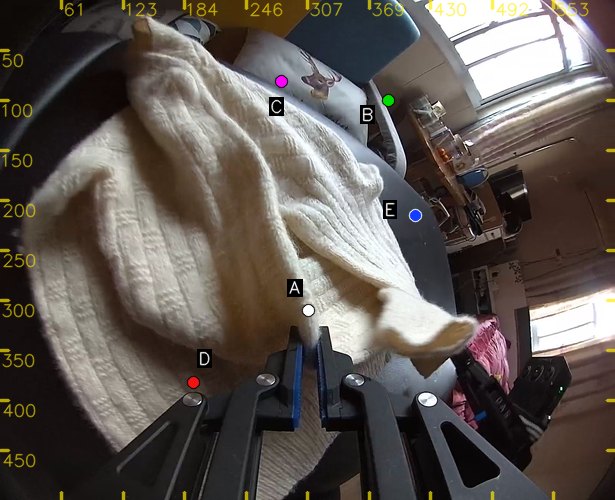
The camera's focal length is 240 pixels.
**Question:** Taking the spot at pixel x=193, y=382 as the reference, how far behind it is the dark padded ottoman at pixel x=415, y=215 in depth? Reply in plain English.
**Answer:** It's 15.7 inches farther away.

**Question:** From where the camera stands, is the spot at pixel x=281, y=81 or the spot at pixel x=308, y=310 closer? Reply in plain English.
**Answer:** The spot at pixel x=308, y=310 is nearer the lens.

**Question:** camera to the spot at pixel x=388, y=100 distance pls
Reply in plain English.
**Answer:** Somewhere near 40.0 inches.

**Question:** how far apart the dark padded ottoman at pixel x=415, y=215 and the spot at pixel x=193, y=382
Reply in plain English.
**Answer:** My estimate is 21.5 inches.

